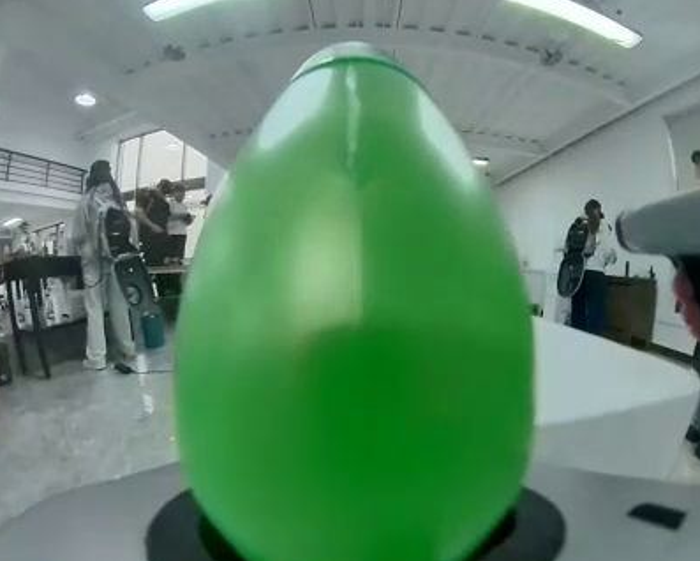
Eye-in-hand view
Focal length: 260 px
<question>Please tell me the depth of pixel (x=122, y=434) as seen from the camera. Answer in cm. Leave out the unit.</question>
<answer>89.1</answer>
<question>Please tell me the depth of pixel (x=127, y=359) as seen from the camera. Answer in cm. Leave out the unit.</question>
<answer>183.0</answer>
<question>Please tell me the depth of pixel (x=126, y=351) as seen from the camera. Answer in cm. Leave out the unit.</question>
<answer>184.9</answer>
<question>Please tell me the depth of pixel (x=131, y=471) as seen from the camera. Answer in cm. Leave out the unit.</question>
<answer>68.8</answer>
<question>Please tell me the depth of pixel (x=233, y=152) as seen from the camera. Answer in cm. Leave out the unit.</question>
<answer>464.2</answer>
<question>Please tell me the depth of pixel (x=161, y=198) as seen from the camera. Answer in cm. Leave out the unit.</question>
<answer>309.8</answer>
